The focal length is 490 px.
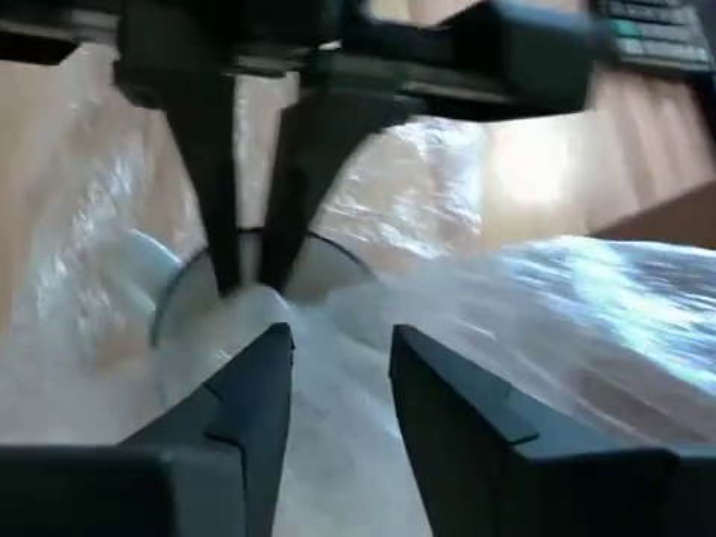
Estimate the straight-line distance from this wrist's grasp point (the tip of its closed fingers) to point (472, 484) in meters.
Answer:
0.045

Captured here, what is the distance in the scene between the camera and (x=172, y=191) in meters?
0.243

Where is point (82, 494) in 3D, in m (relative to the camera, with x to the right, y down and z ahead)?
(-0.019, 0.016, 0.032)

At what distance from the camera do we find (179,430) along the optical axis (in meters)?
0.059

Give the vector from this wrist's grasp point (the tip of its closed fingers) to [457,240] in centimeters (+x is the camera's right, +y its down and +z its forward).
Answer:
(6.3, -3.7, 20.8)

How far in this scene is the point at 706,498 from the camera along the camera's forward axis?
0.038m

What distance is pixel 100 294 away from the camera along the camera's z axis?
21.7 cm

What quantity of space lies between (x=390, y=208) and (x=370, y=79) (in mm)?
190

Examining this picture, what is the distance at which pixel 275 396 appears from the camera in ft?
0.252

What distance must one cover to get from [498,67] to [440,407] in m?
0.088

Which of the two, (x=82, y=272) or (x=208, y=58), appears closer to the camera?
(x=208, y=58)

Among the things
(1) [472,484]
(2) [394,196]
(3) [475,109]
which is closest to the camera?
(1) [472,484]

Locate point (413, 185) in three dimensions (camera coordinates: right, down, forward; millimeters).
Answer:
(35, -53, 313)

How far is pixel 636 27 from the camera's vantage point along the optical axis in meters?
0.462

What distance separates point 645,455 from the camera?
0.041 m

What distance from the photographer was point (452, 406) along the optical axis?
0.074 m

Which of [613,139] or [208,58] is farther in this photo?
[613,139]

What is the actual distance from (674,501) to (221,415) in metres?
0.049

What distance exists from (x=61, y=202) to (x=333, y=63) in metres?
0.176

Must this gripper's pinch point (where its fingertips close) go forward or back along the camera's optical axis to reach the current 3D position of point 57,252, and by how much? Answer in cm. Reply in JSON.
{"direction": "forward", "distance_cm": 10.3}

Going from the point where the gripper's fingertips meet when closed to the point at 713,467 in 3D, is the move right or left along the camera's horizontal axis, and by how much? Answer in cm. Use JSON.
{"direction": "right", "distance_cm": 2.6}

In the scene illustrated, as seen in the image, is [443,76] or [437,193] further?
[437,193]

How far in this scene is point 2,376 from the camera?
0.193 metres

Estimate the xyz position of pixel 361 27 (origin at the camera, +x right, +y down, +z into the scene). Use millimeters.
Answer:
(1, -56, 112)

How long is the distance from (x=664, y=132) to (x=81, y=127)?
0.468 meters

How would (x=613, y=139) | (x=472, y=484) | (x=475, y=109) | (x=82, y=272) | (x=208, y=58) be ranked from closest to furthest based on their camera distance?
1. (x=472, y=484)
2. (x=208, y=58)
3. (x=475, y=109)
4. (x=82, y=272)
5. (x=613, y=139)

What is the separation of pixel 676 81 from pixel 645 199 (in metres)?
0.152
